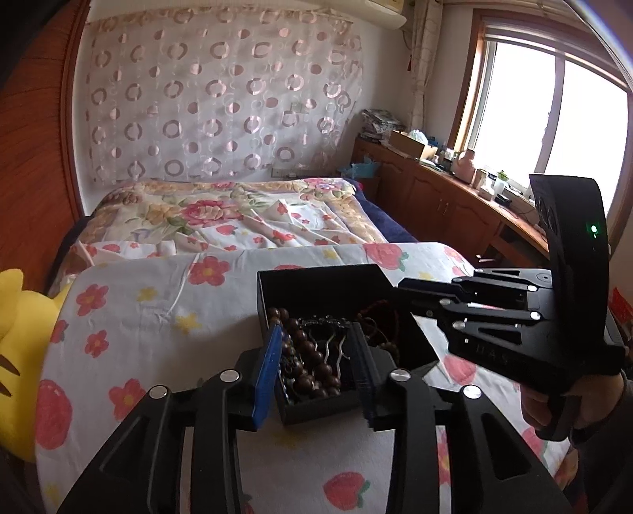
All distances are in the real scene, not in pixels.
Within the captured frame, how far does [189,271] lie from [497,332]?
31.6 centimetres

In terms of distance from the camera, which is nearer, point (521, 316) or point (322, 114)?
point (521, 316)

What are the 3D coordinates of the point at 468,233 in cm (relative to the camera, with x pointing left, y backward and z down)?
(-89.5, -122.5, -21.1)

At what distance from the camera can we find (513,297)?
0.133 meters

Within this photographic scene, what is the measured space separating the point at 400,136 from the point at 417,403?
6.411ft

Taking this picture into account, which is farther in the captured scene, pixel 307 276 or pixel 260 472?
pixel 307 276

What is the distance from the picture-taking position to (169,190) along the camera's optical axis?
100.9cm

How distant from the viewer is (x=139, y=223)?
0.760m

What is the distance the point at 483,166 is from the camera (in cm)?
132.2

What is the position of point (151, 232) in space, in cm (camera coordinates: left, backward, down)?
(61.7, -75.5, -13.9)

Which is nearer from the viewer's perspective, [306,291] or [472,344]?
[472,344]

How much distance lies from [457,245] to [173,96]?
220.6 centimetres

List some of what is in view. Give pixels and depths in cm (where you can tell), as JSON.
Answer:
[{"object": "open black jewellery box", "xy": [317, 291], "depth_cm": 24.5}, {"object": "strawberry-print cloth", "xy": [158, 308], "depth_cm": 22.7}, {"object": "floral quilt", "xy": [237, 214], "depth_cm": 95.5}, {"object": "red cord bracelet", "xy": [376, 312]}, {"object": "yellow plush toy", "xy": [16, 336]}, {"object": "cluttered wooden cabinet", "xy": [455, 198], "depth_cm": 126.9}]

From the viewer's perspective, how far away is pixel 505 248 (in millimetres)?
1014

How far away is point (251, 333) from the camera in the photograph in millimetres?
232

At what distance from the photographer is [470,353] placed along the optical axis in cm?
9.9

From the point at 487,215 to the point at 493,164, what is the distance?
705 millimetres

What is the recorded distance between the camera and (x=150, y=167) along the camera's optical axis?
4.804 ft
